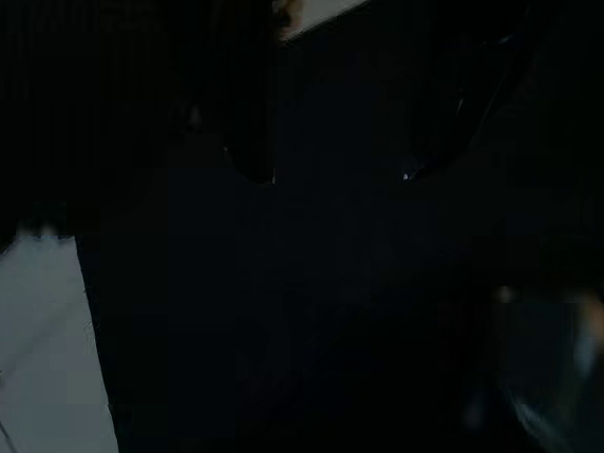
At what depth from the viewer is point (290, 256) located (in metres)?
0.65

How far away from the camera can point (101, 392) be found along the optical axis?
2.139ft

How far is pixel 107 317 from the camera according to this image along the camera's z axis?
26.92 inches

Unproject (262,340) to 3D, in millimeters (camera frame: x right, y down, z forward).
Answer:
(-59, 170, 622)

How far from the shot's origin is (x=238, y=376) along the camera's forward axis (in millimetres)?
616

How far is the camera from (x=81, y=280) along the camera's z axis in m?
0.71

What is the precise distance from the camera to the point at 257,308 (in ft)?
2.09

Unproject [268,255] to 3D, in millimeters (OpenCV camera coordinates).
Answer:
(-52, 44, 653)

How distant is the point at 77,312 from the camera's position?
27.45 inches

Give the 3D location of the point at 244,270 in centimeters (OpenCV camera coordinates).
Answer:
(-9.0, 6.9, 65.5)

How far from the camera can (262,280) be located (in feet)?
2.12

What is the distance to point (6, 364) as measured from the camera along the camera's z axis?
2.292ft
